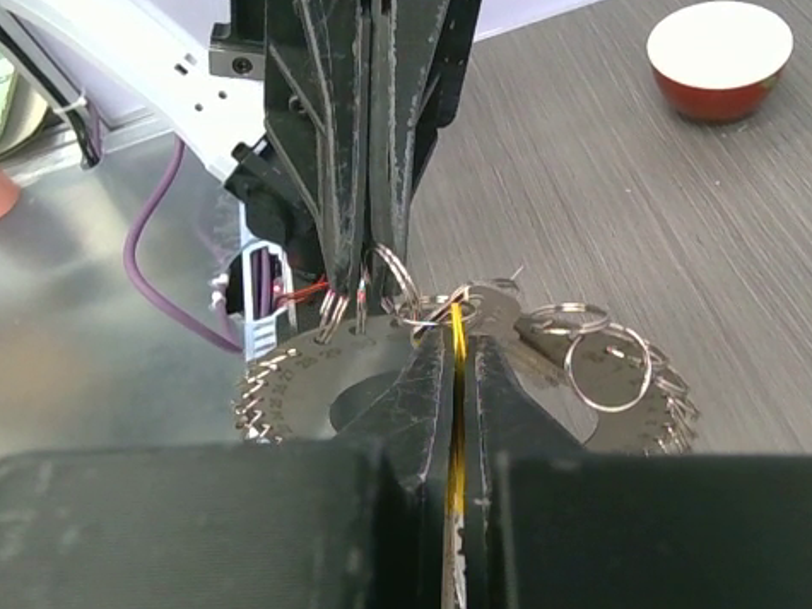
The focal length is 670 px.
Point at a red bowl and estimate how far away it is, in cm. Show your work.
Pixel: (720, 53)
Edge pixels: (650, 62), (787, 62)
Size in the image = 787 - 650 = 137 px
True size ≈ 10.7 cm
Depth = focal length · true size / size in the image = 670 · 10.7 / 137 = 52.3 cm
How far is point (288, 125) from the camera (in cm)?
19.8
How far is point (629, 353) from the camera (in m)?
0.173
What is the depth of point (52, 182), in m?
0.729
